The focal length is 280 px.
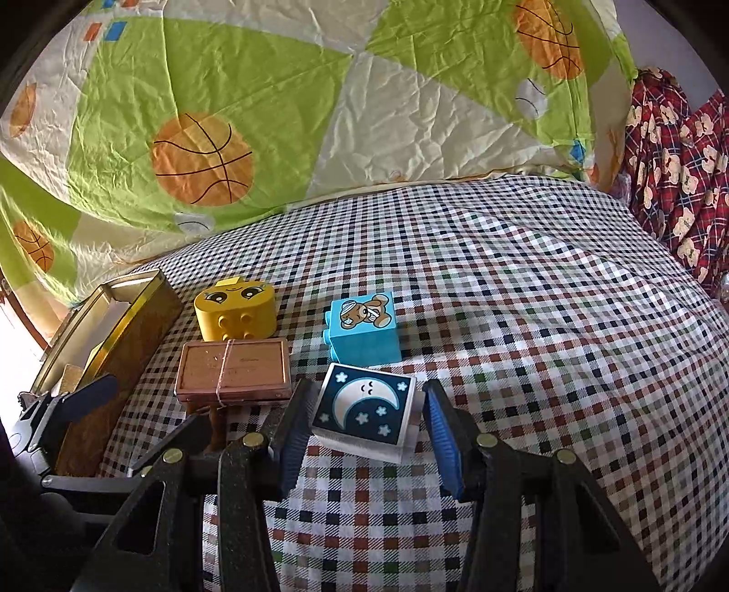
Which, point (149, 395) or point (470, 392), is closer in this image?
point (470, 392)

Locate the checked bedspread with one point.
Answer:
[524,283]

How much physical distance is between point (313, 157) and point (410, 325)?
26.9cm

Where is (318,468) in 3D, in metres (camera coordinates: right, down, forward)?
(-0.025, 0.079, 0.126)

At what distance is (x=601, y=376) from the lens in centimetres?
12.5

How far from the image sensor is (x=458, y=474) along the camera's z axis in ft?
0.220

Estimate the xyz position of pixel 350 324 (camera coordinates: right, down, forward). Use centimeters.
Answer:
(-0.9, 0.6, 15.6)

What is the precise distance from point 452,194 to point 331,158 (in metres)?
0.165

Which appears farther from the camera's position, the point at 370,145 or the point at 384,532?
the point at 370,145

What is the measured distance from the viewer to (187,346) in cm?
15.5

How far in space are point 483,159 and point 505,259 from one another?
0.212m

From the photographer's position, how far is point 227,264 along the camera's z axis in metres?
0.310

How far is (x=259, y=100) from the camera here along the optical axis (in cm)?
25.2

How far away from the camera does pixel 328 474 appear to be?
0.402 ft

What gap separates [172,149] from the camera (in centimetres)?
26.3

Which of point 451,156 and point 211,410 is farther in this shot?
point 451,156

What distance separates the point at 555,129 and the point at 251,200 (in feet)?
1.560

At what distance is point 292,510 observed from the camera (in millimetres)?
110
